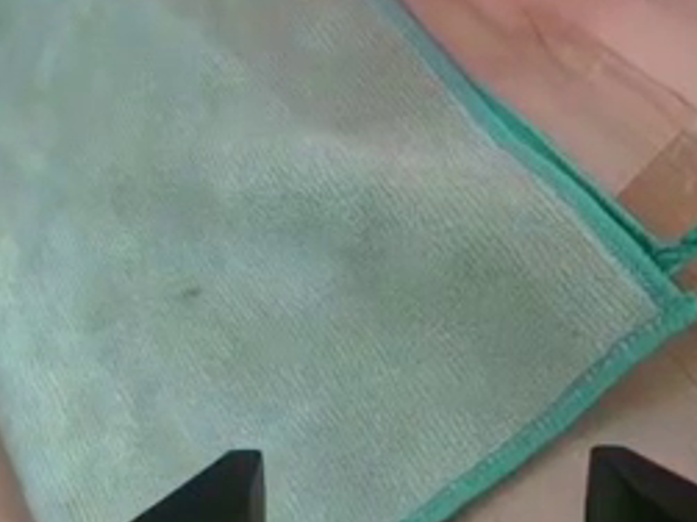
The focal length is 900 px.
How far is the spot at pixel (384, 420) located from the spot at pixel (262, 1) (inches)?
6.5 inches
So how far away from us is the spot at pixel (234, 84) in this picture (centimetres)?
32.5 centimetres
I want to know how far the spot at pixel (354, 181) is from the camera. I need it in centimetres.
28.6 centimetres
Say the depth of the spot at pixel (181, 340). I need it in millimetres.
295 millimetres
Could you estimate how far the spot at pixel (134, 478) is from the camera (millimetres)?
285 millimetres
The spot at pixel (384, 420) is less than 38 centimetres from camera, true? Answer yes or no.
yes
